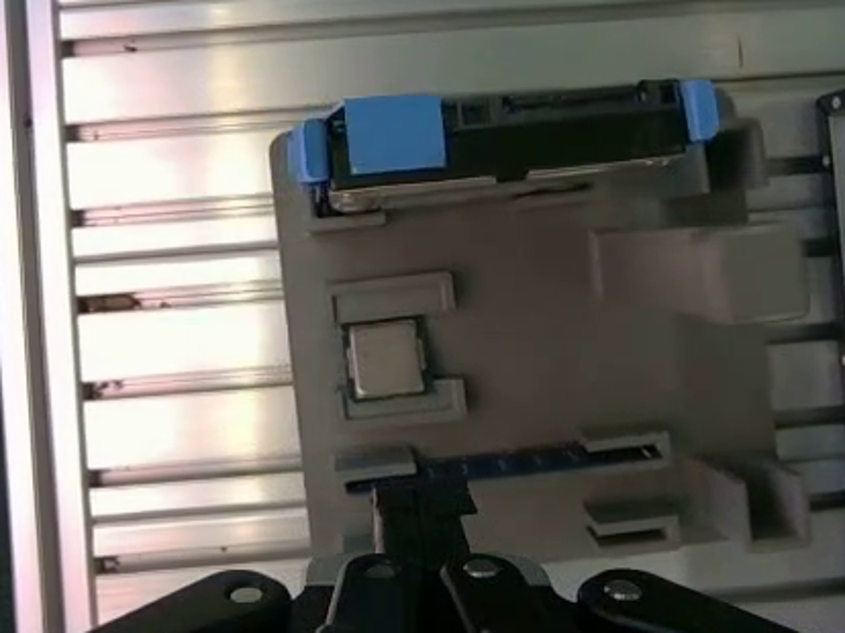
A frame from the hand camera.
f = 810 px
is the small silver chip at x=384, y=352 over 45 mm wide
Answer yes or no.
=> no
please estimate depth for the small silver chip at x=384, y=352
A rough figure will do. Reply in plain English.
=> In camera coordinates, the small silver chip at x=384, y=352 has a depth of 36 cm.
